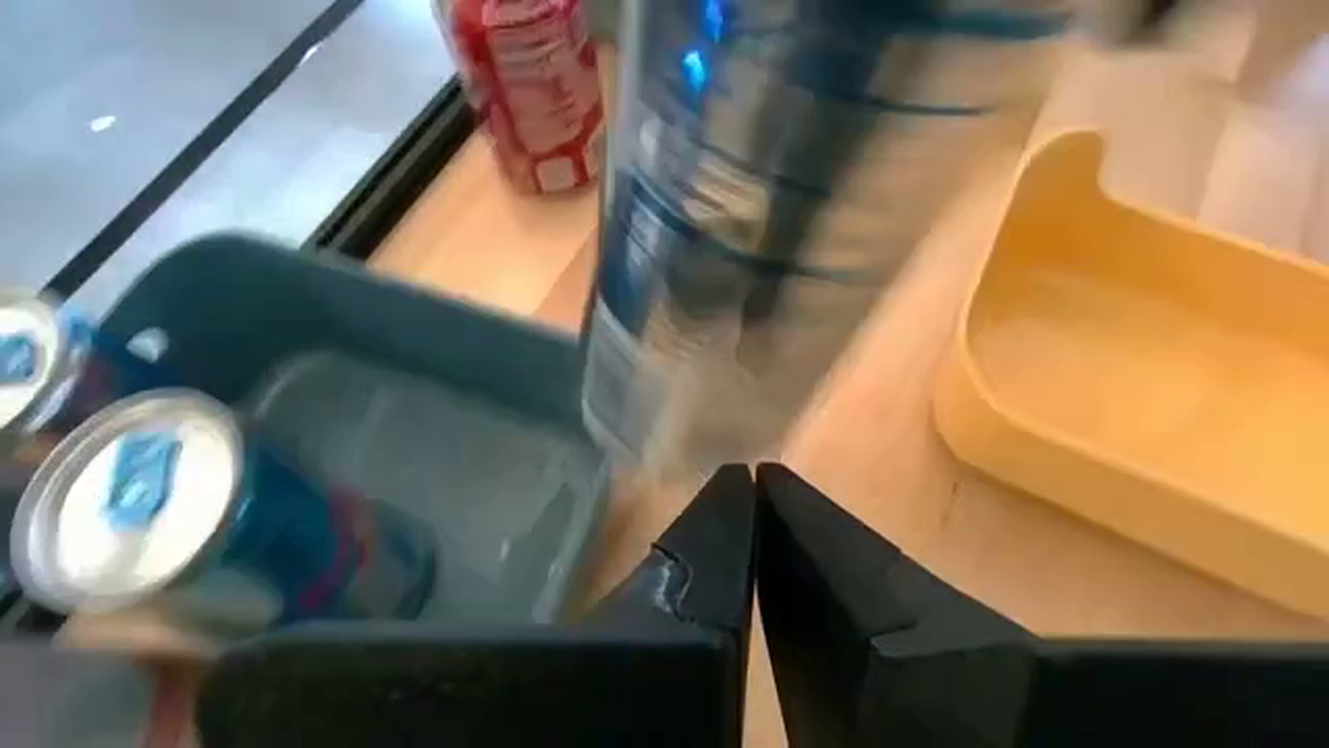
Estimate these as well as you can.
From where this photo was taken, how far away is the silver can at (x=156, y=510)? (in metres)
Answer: 0.165 metres
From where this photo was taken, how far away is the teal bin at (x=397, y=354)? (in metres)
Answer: 0.311 metres
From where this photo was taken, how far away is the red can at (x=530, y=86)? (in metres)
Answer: 0.299 metres
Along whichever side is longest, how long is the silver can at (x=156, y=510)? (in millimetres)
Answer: 132 millimetres
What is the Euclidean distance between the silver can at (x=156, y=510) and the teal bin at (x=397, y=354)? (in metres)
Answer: 0.152 metres
